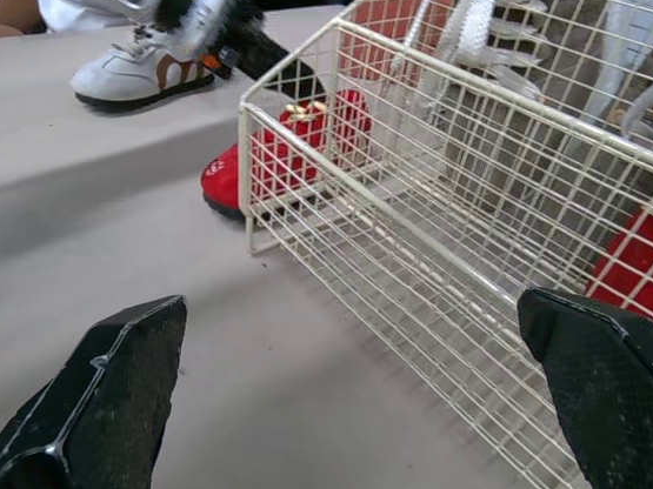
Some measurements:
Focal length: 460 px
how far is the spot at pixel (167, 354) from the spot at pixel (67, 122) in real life Approximately 41 centimetres.
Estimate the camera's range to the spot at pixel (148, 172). Approximately 37 centimetres.
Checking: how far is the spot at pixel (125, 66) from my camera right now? Approximately 43 centimetres.
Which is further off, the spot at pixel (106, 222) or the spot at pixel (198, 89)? The spot at pixel (198, 89).
